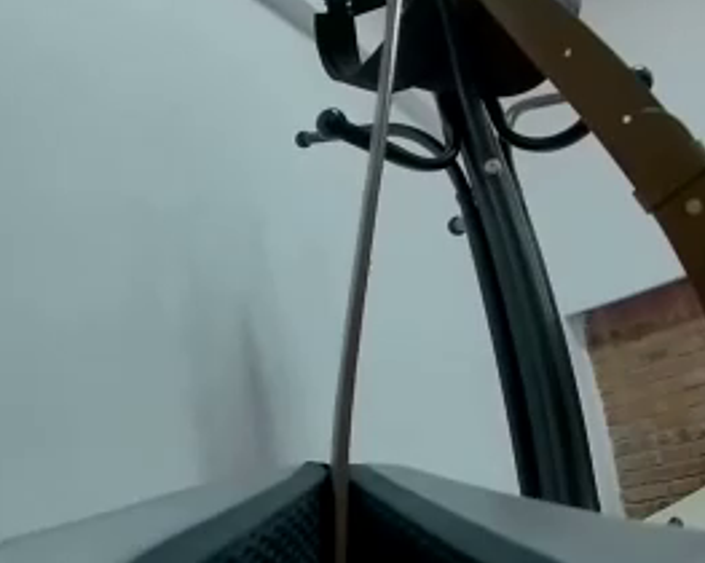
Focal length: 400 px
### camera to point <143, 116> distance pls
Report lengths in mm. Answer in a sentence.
Point <143, 116> has a depth from the camera of 512 mm.

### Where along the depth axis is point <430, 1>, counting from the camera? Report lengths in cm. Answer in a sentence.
The distance between the lens and point <430, 1> is 26.4 cm.

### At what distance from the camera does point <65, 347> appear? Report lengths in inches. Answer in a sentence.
From the lens, point <65, 347> is about 14.0 in away.

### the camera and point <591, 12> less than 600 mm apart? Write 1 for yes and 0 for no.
0

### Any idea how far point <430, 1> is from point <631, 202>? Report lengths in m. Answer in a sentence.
A straight line from point <430, 1> to point <631, 202> would be 1.401 m long.

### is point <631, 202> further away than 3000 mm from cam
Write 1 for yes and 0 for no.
0

